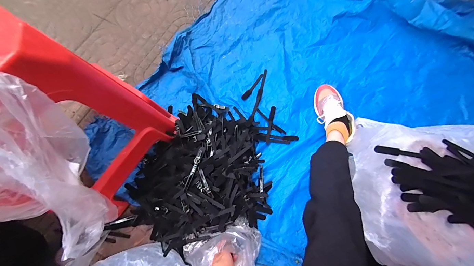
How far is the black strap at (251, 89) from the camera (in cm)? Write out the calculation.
Endpoints: (263, 75), (242, 99)
Actual size: about 13.0 cm
Size in pixels = sqrt((263 - 242)^2 + (99 - 75)^2) = 32 px
Focal length: about 200 px
Depth = focal length * actual size / size in pixels = 200 * 13.0 / 32 = 81.2 cm
